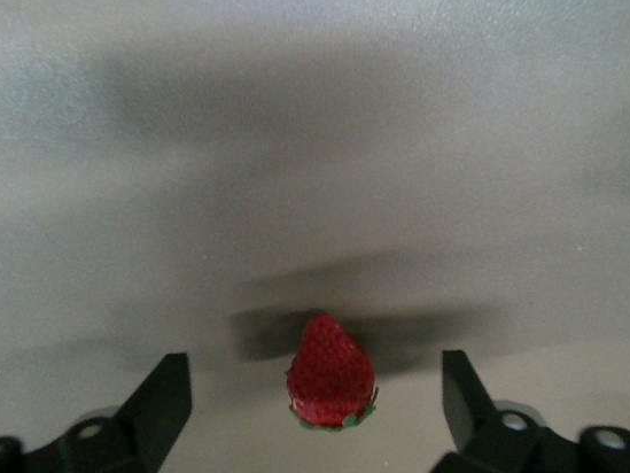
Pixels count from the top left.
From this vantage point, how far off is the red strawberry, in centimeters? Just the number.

15

